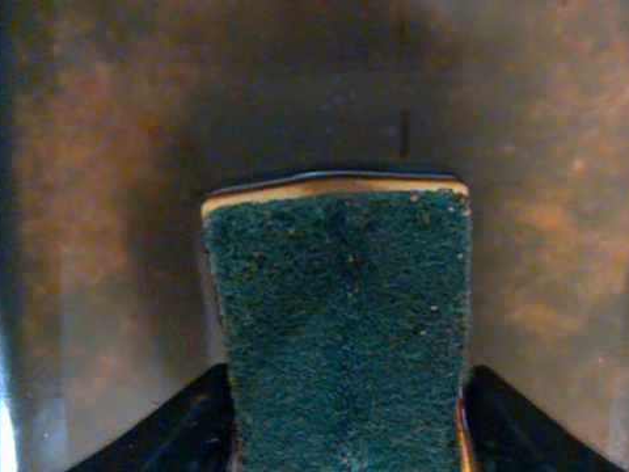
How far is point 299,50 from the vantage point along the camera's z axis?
0.099m

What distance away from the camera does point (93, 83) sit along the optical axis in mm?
101

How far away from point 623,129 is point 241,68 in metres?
0.094

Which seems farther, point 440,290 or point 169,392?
point 169,392

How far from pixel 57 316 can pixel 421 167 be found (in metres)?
0.095

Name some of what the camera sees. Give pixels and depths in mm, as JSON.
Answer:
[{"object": "green-and-yellow sponge", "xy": [341, 327], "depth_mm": 79}]

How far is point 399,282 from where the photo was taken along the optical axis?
7.6cm

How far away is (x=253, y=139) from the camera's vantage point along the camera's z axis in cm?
10.2

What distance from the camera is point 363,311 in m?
0.078

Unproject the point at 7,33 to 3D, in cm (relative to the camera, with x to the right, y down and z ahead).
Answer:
(-6.7, -4.4, 9.9)

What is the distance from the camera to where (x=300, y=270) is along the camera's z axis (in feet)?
0.251

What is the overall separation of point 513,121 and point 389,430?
2.99 inches

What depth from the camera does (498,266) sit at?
103 mm

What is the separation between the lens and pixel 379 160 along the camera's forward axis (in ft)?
0.333

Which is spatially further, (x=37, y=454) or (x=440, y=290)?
(x=37, y=454)

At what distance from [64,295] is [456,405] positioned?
93mm

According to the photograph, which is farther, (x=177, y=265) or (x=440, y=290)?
(x=177, y=265)

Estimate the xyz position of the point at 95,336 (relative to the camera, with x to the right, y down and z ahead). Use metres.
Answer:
(-0.053, 0.024, 0.107)
